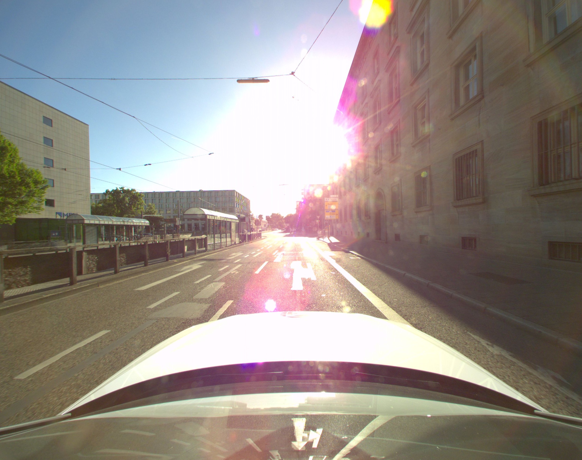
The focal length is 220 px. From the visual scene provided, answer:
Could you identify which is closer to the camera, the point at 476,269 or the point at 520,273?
the point at 520,273

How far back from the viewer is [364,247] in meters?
15.4

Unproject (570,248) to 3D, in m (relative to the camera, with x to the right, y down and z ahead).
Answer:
(7.75, 0.55, 6.12)

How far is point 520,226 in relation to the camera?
7.27 m

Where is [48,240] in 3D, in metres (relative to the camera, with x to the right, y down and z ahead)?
(-17.20, 0.84, 15.19)

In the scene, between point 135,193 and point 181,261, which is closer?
point 181,261

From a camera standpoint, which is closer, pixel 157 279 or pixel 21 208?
pixel 157 279

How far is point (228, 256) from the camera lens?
12496 mm

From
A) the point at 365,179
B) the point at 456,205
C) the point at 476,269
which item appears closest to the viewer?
the point at 476,269

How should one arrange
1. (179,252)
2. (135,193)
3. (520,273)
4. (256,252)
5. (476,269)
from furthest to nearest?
(135,193)
(256,252)
(179,252)
(476,269)
(520,273)

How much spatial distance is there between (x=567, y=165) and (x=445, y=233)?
17.8ft

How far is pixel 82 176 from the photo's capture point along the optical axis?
41.5 m

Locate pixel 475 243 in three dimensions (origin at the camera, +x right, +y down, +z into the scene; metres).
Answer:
(7.71, 0.60, 9.32)

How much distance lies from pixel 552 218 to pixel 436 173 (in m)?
5.75

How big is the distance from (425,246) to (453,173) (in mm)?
4352

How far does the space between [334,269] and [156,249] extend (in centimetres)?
767

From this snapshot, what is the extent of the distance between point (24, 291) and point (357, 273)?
885 cm

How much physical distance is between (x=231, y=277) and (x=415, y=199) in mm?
12009

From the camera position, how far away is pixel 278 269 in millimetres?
8372

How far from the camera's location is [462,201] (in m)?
9.68

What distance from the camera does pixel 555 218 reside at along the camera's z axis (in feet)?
20.6

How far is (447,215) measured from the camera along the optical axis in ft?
35.3

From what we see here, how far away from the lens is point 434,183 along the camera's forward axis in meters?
11.7
